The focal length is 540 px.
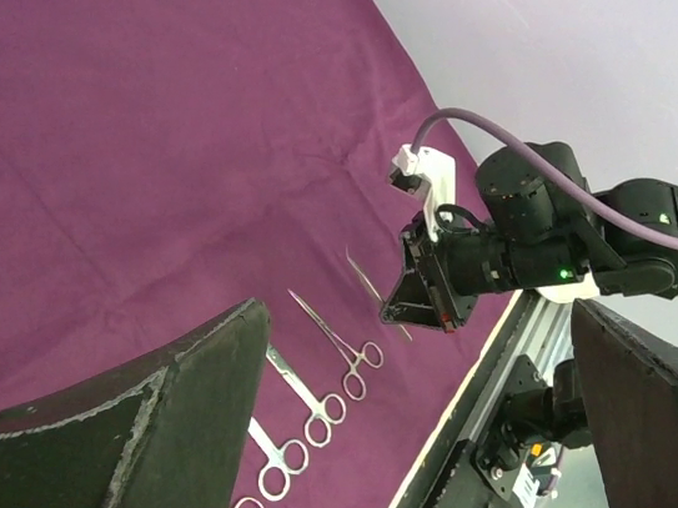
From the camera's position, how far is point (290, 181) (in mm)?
564

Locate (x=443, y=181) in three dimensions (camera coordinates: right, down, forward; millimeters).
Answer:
(87, -60, 438)

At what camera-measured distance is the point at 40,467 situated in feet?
0.218

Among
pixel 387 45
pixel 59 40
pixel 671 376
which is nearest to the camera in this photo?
pixel 671 376

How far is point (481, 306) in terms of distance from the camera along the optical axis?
27.77 inches

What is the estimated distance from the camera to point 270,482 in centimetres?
44.1

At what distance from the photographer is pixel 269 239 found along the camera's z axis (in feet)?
1.714

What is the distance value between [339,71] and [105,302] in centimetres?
41.2

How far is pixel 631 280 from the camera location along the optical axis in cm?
35.6

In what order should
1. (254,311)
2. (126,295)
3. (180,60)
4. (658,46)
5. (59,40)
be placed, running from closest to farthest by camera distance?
(254,311), (126,295), (59,40), (180,60), (658,46)

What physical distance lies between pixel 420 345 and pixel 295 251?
7.18 inches

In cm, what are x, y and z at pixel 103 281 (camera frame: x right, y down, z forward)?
(-16.7, 1.9, 41.6)

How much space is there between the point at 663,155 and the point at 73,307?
726mm

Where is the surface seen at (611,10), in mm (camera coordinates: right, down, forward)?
(358, -322, 657)

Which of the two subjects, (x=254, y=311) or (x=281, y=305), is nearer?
(x=254, y=311)

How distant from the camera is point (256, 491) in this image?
1.416 feet

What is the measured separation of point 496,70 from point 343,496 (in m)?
0.616

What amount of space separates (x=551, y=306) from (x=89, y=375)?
2.210 ft

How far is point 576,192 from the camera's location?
344 millimetres

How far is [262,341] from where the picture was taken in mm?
151

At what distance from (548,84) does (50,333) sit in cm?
68.0

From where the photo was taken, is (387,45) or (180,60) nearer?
(180,60)

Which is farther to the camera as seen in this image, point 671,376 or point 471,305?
point 471,305
